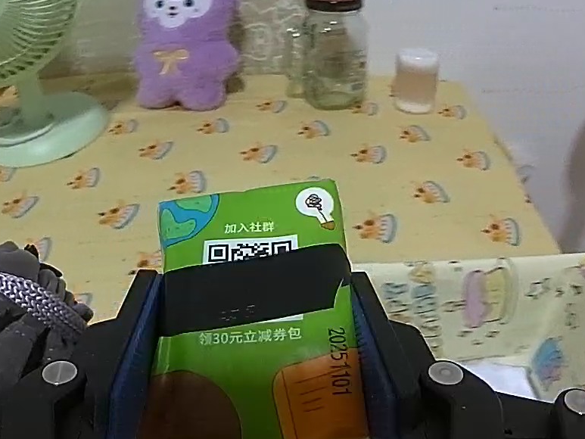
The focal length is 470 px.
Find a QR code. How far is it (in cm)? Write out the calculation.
Position in the image: (223, 250)
Edge pixels: (204, 252), (296, 246)
Size in the image = √((296 - 204)² + (252 - 246)²) = 92 px
True size ≈ 2.3 cm
Distance from the camera = focal length · true size / size in the image = 470 · 2.3 / 92 = 11.8 cm
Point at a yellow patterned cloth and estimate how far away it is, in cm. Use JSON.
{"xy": [425, 185], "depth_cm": 43.3}
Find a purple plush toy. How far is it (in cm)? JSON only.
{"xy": [185, 58], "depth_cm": 56.4}
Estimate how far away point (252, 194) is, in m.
0.13
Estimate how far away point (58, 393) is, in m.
0.07
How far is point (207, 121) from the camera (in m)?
0.57
